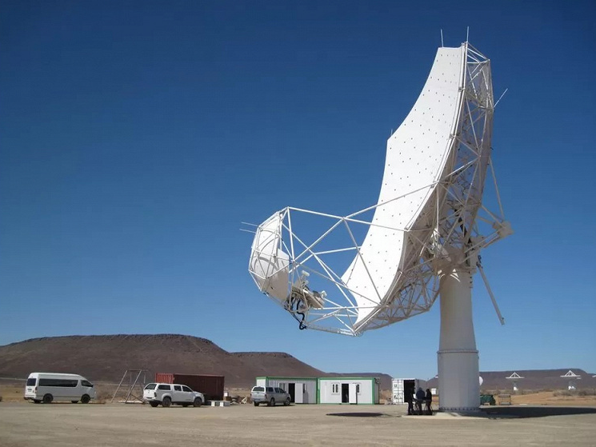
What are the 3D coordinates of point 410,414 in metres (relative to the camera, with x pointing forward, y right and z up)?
(31.14, 5.46, -9.31)

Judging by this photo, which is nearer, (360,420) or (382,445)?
(382,445)

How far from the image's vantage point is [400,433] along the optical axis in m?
20.2

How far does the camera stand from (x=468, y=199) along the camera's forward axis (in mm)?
26726

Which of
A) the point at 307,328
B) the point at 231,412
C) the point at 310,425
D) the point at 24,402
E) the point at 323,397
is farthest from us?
the point at 323,397

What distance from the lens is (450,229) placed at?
91.0 feet

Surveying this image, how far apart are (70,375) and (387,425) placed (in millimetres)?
30580

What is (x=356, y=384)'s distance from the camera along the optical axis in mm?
54472

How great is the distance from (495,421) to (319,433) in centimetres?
851

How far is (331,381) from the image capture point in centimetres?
5552

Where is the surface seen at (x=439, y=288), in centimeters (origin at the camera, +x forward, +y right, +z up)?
(2928, 648, -297)

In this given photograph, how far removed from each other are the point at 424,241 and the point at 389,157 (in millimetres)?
6312

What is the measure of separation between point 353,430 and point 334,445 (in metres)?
5.10

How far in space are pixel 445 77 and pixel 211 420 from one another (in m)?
17.6

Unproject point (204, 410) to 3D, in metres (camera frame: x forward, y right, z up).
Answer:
(38.03, -5.55, -11.11)

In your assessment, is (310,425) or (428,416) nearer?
(310,425)

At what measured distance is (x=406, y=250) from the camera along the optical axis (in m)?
26.2

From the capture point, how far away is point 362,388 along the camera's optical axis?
54.1 meters

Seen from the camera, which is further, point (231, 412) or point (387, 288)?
point (231, 412)

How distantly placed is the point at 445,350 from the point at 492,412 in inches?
225

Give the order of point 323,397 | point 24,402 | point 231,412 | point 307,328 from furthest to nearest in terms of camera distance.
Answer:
point 323,397 → point 24,402 → point 231,412 → point 307,328

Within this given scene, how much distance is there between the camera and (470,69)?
1029 inches

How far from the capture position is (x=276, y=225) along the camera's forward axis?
86.8ft
